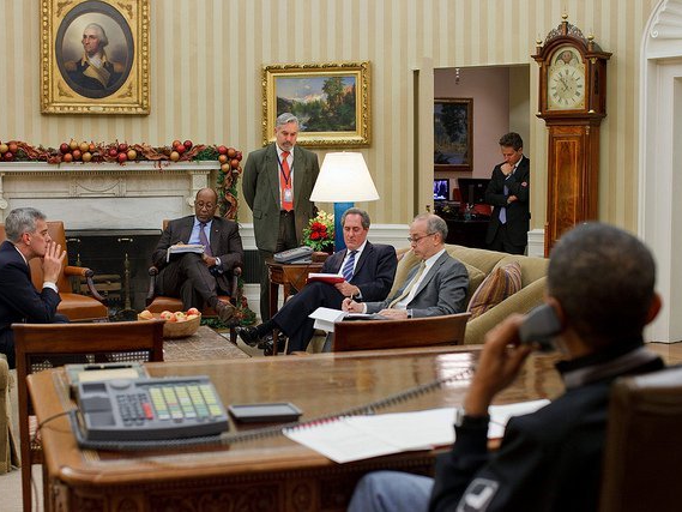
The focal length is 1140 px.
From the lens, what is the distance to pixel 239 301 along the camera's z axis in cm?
1047

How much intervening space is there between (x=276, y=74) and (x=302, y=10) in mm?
690

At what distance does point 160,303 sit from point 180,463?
657 centimetres

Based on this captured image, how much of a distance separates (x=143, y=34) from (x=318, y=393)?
8.21 meters

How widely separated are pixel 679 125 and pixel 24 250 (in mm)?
5670

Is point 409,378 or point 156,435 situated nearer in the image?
point 156,435

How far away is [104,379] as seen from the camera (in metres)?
2.80

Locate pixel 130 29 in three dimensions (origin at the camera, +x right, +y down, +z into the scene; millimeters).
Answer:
(-1961, -2106, 10577)

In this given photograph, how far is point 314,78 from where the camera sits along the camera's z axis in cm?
1087

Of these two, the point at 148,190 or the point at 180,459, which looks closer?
the point at 180,459

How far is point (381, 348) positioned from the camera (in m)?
3.91

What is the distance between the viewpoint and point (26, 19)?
10389mm

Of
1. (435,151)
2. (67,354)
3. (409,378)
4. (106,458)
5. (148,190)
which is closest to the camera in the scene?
(106,458)

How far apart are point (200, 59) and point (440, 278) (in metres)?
5.10

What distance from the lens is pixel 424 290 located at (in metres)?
6.66

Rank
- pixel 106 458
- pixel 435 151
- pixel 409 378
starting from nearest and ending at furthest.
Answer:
pixel 106 458 → pixel 409 378 → pixel 435 151

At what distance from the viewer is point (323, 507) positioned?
2.46 m

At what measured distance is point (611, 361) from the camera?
199 centimetres

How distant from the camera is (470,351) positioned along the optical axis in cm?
365

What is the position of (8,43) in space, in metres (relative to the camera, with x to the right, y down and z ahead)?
(-3.03, -1.93, 10.36)

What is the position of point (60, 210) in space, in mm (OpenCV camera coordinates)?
(-2583, -419, 10470)

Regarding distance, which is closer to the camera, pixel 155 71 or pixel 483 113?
pixel 155 71

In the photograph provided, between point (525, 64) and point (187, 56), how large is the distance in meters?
3.17
